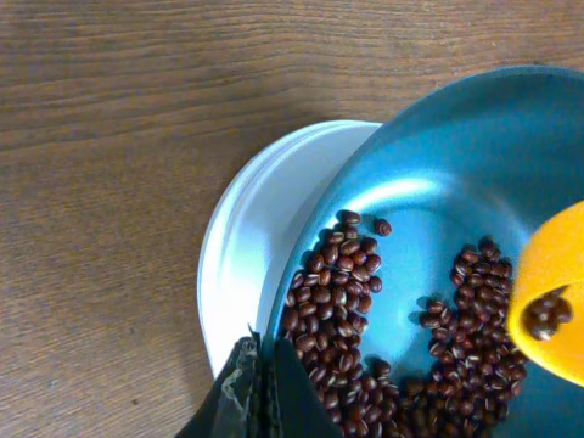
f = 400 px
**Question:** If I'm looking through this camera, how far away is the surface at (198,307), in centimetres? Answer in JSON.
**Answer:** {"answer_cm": 16.4}

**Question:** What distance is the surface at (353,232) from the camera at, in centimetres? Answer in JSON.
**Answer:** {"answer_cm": 15.1}

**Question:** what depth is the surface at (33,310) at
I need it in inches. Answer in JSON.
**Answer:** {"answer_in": 5.9}

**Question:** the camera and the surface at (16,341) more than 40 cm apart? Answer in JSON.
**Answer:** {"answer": false}

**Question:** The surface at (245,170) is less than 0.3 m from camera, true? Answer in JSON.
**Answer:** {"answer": true}

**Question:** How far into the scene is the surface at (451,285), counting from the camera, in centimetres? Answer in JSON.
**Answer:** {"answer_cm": 16.8}

